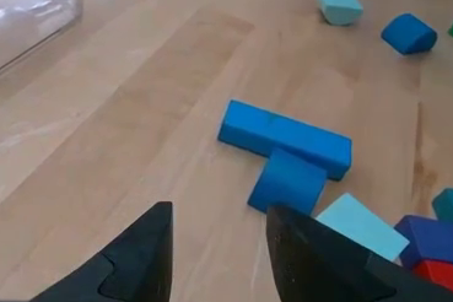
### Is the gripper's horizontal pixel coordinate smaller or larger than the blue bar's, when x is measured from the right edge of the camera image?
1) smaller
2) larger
2)

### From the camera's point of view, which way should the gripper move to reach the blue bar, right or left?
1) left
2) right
2)

